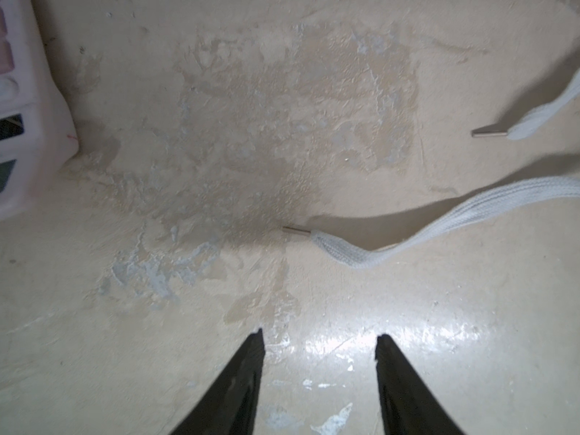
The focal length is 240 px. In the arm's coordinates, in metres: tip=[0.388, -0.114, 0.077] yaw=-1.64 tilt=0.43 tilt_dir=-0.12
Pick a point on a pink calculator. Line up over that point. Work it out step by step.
Pink calculator: pixel (39, 150)
Where the gripper would land: (314, 291)
Error right in the image ≈ -0.134 m
Error up in the image ≈ 0.078 m
Image right, in the arm's axes = (cos(yaw), sin(yaw)) = (cos(-1.64), sin(-1.64)) = (-0.069, -0.998)
Image up, in the arm's axes = (-sin(yaw), cos(yaw)) = (0.998, -0.069)
Move = error right * image right + error up * image up = -0.134 * (-0.069, -0.998) + 0.078 * (0.998, -0.069) = (0.087, 0.128) m
New position = tip + move = (0.388, -0.114) + (0.087, 0.128) = (0.475, 0.014) m
Length of the move = sqrt(0.087^2 + 0.128^2) = 0.155 m
Lined up before moving (within 0.02 m)? 0.155 >= 0.02, so no
